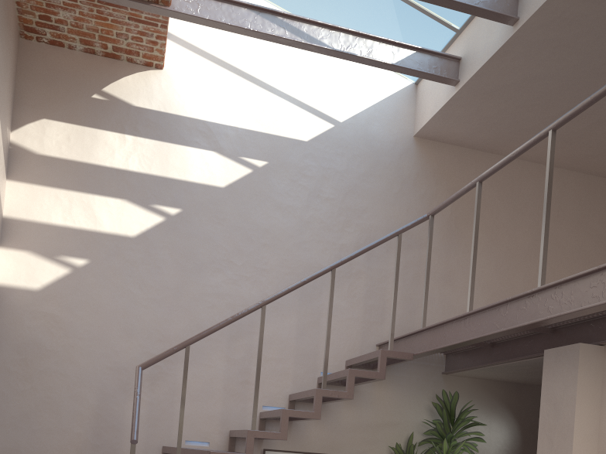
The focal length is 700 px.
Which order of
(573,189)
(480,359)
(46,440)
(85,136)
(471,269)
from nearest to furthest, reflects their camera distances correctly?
(471,269) < (46,440) < (480,359) < (85,136) < (573,189)

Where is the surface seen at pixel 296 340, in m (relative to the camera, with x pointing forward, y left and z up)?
(6.34, 0.06, -1.00)

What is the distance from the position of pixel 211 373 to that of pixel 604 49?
154 inches

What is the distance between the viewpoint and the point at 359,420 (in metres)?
6.28

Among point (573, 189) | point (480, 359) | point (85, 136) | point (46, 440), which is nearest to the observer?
point (46, 440)

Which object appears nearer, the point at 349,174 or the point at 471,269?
the point at 471,269

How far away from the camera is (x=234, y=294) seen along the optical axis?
20.7ft

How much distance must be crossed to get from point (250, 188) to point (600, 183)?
369 cm

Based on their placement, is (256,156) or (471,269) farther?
(256,156)

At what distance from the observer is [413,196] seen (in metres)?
7.02

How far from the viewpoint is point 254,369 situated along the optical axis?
20.3 feet

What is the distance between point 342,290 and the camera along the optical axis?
659 centimetres

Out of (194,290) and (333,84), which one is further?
(333,84)

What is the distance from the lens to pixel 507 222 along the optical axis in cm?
721

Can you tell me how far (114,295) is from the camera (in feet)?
19.9

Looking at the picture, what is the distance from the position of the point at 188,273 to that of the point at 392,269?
6.27 feet

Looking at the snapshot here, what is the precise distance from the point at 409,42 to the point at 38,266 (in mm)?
3747

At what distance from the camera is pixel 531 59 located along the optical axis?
5.79 meters

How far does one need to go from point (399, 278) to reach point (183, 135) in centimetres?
231

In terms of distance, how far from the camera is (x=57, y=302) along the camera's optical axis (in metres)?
5.93

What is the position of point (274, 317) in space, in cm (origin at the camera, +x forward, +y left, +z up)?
(635, 26, -79)

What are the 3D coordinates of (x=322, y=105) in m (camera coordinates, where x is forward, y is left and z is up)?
(7.02, -0.18, 1.06)

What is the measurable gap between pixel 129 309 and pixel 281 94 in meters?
2.40
